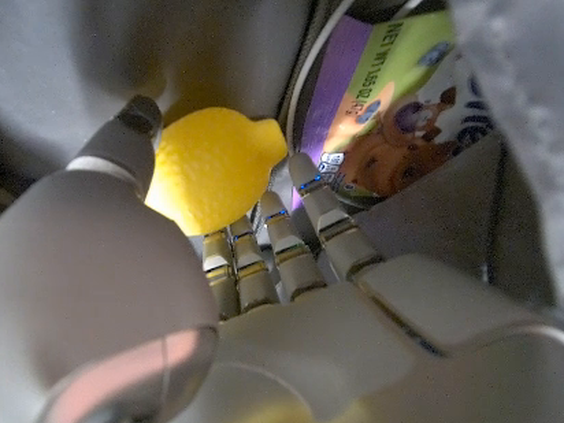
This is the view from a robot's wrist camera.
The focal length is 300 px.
**Please verify whether the lens is less than 8.8 cm from the spot at [251, 63].**
No.

**whether the spot at [397, 44] is farther from the viewer than the spot at [230, 8]**
Yes.

**At what distance from the camera does the spot at [382, 55] appear? Report lengths in centimeters. Digits only.**
16.6

**Depth to the spot at [45, 133], please. Report lengths in centimeters. Digits only.**
13.2

**Camera distance of the spot at [325, 0]? Report lengths in centimeters. Digits only.**
14.2

**Tell me the distance from the viewpoint to the spot at [186, 91]. Report lengths in centimeters. Digits only.**
14.9

